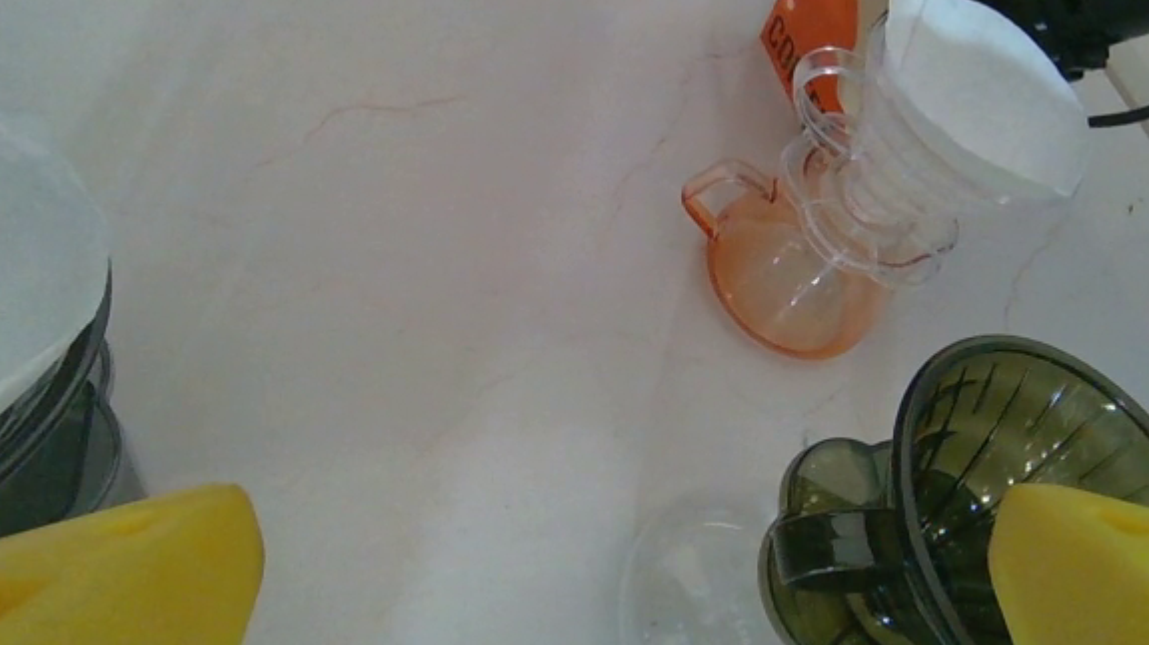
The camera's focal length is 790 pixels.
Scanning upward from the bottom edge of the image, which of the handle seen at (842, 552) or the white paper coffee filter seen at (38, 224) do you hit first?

the handle

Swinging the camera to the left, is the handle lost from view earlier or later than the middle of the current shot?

earlier

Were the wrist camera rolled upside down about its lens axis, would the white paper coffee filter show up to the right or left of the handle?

right

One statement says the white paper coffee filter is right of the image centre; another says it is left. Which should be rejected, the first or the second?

the first

